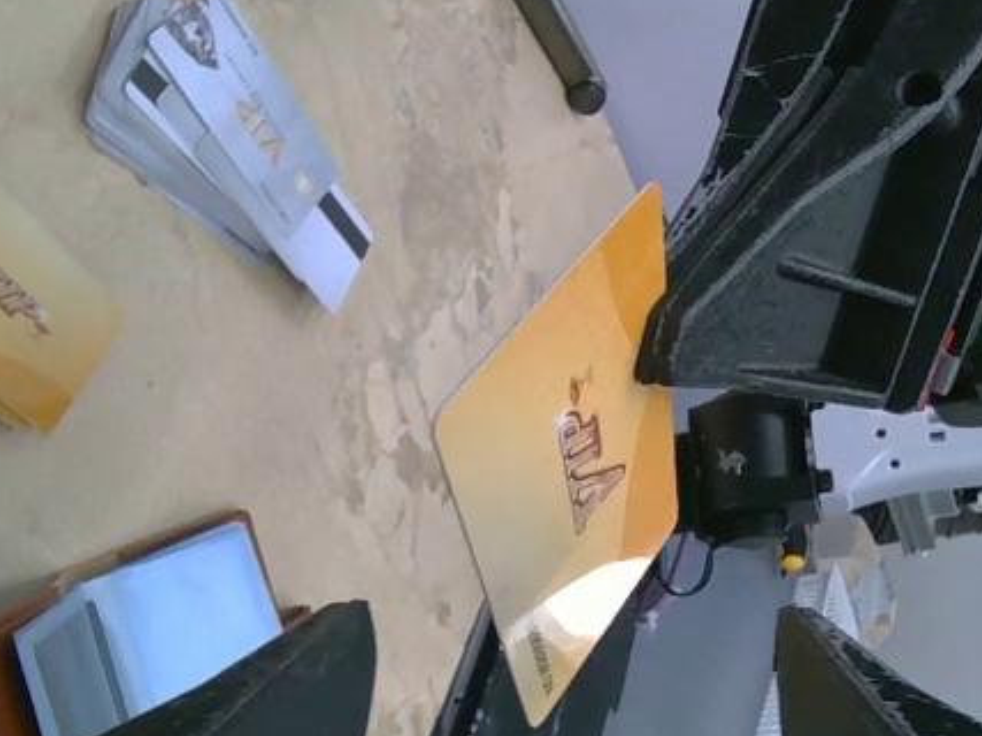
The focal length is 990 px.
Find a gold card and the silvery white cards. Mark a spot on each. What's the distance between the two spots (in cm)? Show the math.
Gold card: at (564, 474), depth ≈ 14.7 cm
Silvery white cards: at (226, 123), depth ≈ 37.3 cm
Difference across the image ≈ 19.2 cm
Depth difference = 37.3 - 14.7 = 22.6 cm
Straight-line distance = √(difference across the image² + depth difference²) = √(19.2² + 22.6²) = 29.7 cm
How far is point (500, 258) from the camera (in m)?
0.58
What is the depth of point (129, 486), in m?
0.33
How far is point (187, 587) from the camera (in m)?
0.33
